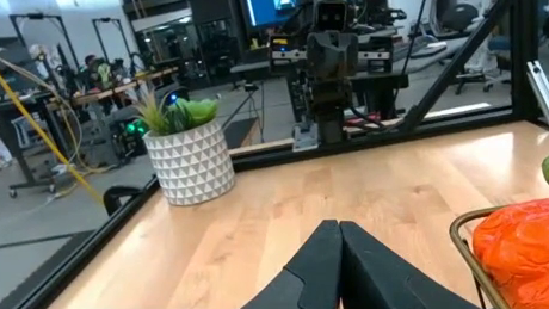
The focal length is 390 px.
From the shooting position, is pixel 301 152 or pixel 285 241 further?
pixel 301 152

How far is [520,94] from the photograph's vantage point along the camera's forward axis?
686mm

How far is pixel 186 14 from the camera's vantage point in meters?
5.588

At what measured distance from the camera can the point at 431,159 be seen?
0.621 metres

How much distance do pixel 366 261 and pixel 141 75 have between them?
19.173 ft

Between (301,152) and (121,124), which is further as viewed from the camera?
(121,124)

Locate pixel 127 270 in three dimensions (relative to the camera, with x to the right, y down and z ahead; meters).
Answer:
(-0.190, 0.150, 0.504)

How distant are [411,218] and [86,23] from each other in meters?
6.063

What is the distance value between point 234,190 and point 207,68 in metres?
5.245

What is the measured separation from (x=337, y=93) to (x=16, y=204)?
4.491 metres

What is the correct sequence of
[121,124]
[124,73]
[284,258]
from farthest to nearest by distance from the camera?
[124,73], [121,124], [284,258]

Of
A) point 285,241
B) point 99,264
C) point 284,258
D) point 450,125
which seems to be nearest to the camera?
point 284,258

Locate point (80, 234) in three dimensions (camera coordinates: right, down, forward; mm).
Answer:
(-1482, 617, 3020)

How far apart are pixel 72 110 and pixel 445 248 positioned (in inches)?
198.17

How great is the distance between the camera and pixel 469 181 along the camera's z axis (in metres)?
0.516

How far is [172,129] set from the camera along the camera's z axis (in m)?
0.645

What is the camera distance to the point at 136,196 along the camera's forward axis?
0.726m

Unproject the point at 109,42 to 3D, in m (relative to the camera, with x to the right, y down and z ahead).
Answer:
(-2.296, -1.557, 5.624)

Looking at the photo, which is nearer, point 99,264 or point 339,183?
point 99,264

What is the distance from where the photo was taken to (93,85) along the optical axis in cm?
510.6

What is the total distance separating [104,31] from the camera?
18.290ft

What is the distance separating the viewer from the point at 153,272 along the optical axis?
1.583 ft

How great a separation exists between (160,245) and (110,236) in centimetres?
11.1
